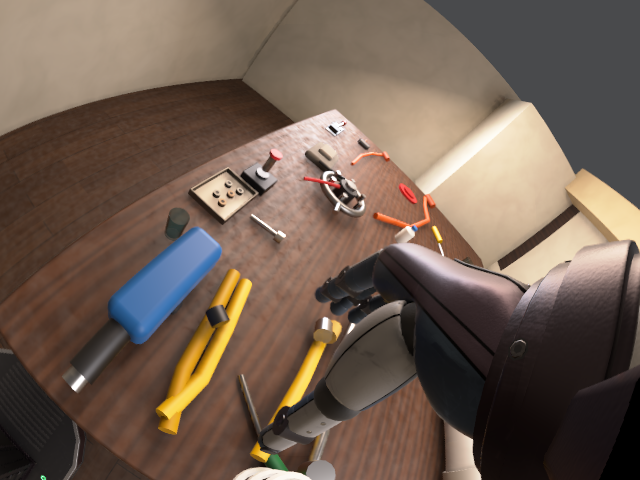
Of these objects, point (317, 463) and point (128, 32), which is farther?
point (128, 32)

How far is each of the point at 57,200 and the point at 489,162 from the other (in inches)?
138.25

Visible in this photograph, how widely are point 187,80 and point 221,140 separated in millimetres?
1062

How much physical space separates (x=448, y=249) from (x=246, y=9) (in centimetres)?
315.9

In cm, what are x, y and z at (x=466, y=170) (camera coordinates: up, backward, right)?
(71.4, -249.9, 150.6)

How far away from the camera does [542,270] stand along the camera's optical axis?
215.0 centimetres

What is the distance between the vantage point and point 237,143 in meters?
2.428

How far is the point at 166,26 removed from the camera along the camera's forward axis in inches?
61.77

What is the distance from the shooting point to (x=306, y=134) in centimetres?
158.1

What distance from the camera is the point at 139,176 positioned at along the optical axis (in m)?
1.517

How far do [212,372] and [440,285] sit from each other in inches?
22.10

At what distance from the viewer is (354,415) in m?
0.081

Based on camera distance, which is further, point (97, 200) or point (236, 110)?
point (236, 110)

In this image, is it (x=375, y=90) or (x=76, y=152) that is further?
(x=375, y=90)

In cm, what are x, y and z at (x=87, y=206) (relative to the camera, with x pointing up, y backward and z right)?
(19.0, -116.2, -131.5)

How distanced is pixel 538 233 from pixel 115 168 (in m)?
4.030

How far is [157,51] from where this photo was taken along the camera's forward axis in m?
1.736

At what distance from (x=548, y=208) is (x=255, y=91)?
405.7 centimetres

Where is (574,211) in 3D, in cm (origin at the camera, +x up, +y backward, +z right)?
(31.5, -211.4, 281.1)

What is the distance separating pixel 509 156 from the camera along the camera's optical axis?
2258mm

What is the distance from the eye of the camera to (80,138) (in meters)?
1.305

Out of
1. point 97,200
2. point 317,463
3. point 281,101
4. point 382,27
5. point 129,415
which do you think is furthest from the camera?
point 281,101

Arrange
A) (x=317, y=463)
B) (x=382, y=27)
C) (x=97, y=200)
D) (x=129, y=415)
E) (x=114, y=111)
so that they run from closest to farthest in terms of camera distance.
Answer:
(x=129, y=415) → (x=317, y=463) → (x=97, y=200) → (x=114, y=111) → (x=382, y=27)
